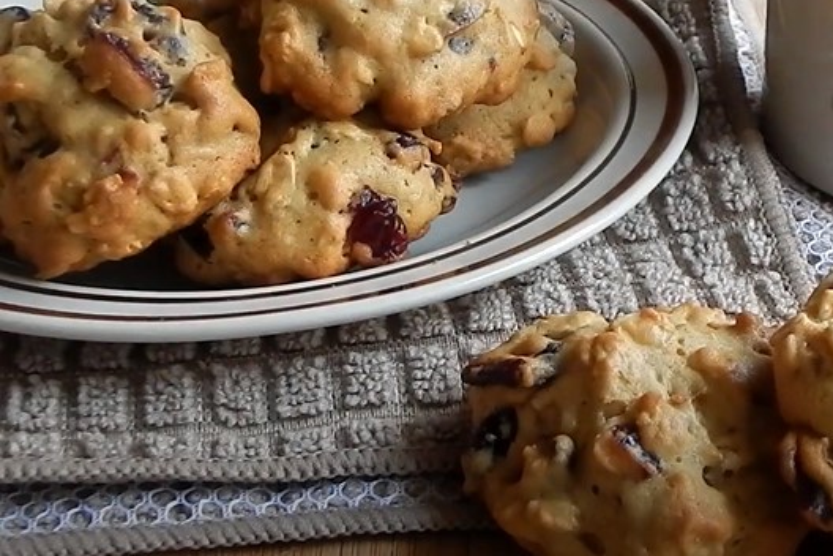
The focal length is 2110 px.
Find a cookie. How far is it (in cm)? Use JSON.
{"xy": [321, 204], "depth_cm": 41.3}
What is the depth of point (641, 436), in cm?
36.1
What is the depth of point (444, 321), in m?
0.424
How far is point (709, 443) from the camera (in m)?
0.364
